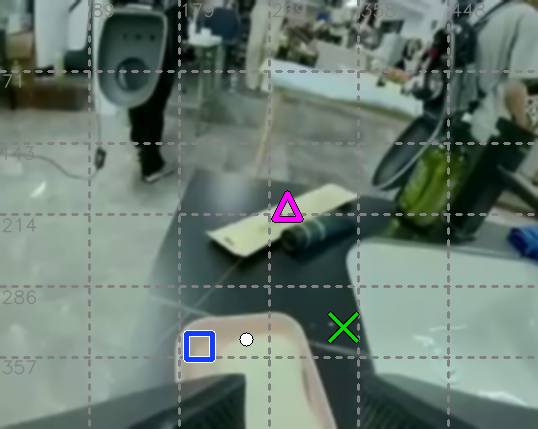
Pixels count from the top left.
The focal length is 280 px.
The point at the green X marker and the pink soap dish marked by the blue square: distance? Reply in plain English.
About 11.9 cm.
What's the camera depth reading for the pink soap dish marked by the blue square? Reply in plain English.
Somewhere near 17.7 cm.
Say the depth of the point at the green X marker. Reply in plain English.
Approximately 22.1 cm.
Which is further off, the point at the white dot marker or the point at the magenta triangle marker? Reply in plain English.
The point at the magenta triangle marker.
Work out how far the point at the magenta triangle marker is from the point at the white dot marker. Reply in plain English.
I get 18.2 cm.
